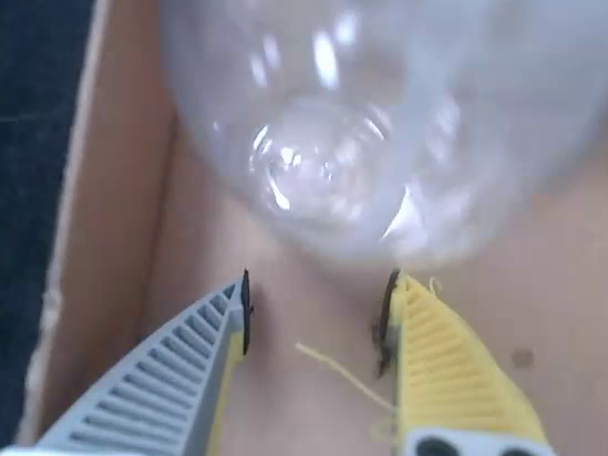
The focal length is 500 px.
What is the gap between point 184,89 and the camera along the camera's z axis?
0.446 ft

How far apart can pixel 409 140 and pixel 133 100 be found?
0.07 m

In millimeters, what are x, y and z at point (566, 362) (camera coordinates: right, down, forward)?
(70, 36, 134)

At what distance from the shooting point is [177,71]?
135mm

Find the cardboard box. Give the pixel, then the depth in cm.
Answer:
[131,297], 13.1 cm

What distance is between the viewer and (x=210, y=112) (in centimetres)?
13.6

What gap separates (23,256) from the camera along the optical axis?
13.3cm

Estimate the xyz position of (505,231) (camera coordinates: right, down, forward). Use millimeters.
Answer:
(54, 1, 135)

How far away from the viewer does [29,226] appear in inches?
5.23

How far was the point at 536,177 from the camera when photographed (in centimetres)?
13.4

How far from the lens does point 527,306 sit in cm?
13.4

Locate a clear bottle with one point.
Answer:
(397, 106)

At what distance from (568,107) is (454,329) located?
0.233ft

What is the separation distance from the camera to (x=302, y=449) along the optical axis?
5.34 inches

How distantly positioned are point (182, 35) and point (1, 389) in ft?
0.34

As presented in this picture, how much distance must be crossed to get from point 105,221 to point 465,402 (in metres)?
0.09
